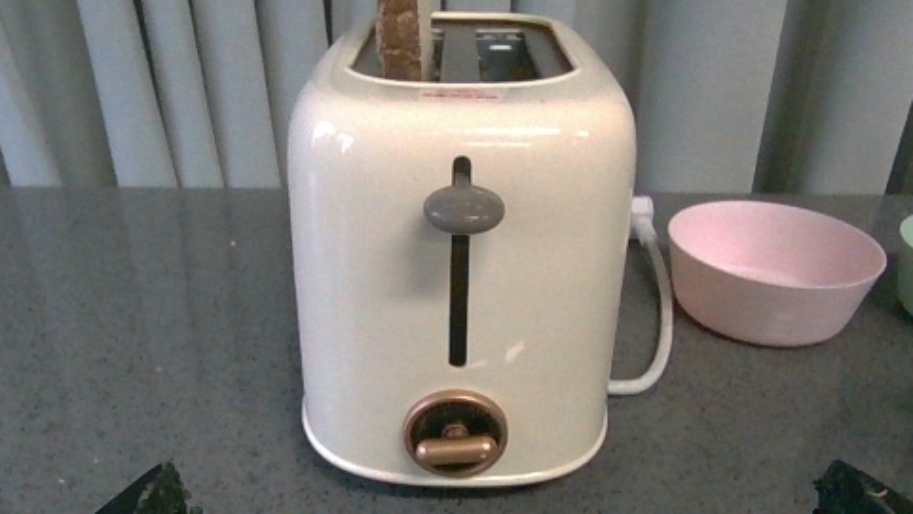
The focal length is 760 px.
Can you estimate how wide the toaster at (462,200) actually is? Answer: approximately 12.1 centimetres
